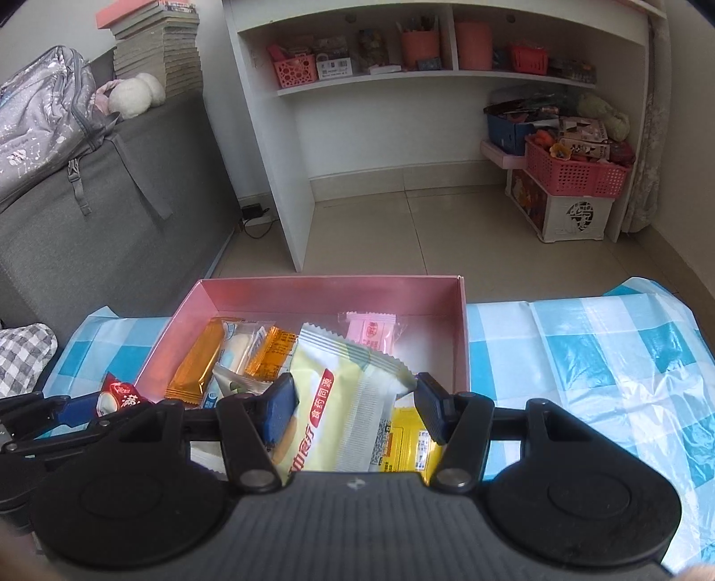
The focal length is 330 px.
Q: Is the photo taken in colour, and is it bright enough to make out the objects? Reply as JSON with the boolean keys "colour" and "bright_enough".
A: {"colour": true, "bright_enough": true}
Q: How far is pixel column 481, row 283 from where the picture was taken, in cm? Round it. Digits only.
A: 77
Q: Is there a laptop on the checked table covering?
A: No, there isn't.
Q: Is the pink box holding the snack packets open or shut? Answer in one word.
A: Open
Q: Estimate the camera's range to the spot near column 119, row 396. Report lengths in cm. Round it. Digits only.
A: 17
